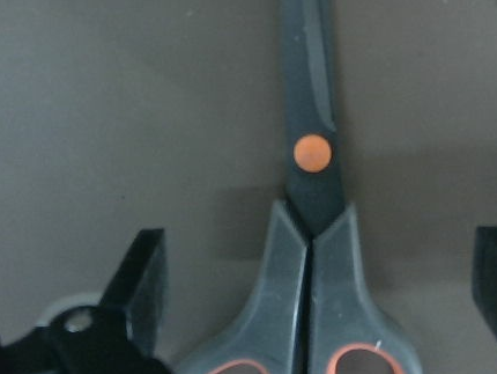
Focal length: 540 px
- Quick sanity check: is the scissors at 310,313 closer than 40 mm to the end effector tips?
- Yes
